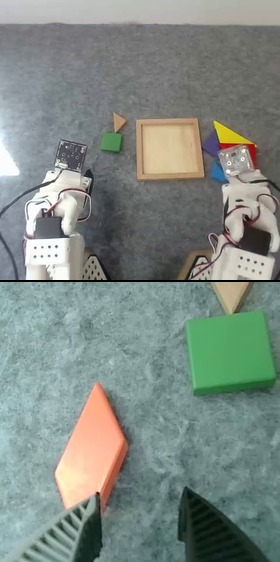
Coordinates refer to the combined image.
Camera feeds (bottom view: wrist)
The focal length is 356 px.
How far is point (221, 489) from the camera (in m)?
0.140
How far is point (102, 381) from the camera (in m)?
0.160
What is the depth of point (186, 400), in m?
0.152
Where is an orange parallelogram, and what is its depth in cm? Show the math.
Location: (93, 452)
Endpoints: (68, 441), (122, 463)
Apparent size = sqrt((122 - 68)**2 + (463 - 441)**2) = 58 px
Physical size ~ 2.5 cm
Distance from the camera = focal length * physical size / apparent size = 356 * 2.5 / 58 = 15.3 cm
